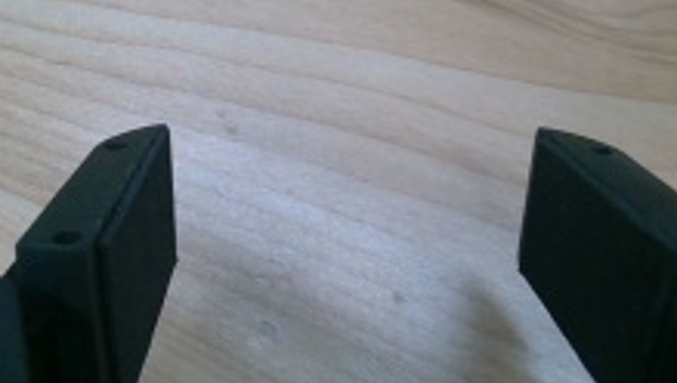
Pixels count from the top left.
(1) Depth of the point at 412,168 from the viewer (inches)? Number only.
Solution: 5.1
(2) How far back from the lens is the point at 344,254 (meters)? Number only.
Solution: 0.122
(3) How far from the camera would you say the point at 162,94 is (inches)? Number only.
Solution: 5.4
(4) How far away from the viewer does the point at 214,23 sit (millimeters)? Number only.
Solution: 147
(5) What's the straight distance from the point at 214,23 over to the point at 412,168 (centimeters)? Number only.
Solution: 5.6
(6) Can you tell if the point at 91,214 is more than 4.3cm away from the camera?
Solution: yes
